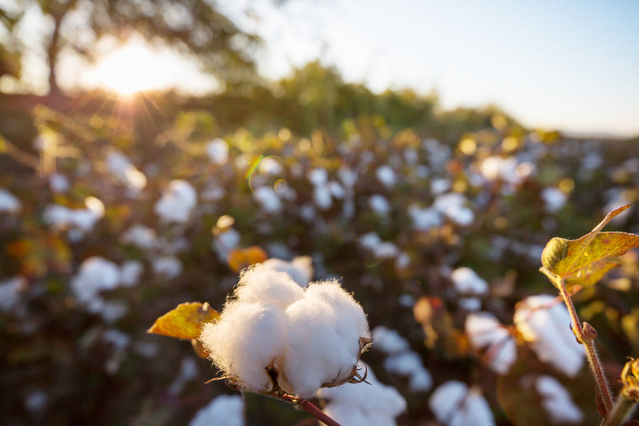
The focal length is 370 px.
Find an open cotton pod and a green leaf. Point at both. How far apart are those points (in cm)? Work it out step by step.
Open cotton pod: at (287, 334), depth ≈ 16.5 cm
Green leaf: at (184, 320), depth ≈ 19.2 cm
Gap in the image plane ≈ 5.6 cm
Depth gap = 19.2 - 16.5 = 2.7 cm
Total distance = √(gap in the image plane² + depth gap²) = √(5.6² + 2.7²) = 6.2 cm
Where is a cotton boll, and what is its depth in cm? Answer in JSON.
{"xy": [313, 348], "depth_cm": 15.9}
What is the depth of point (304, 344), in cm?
16.1
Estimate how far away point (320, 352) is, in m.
0.160
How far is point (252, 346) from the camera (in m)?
0.159
